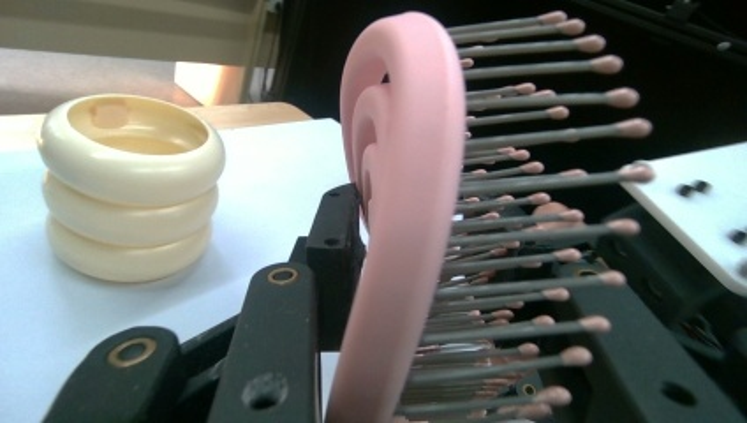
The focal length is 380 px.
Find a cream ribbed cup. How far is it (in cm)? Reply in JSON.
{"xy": [127, 196], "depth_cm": 21.8}
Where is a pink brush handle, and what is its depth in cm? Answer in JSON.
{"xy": [390, 304], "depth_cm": 5.1}
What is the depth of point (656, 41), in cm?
91.4
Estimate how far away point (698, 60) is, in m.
0.871
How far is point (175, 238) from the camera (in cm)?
25.7
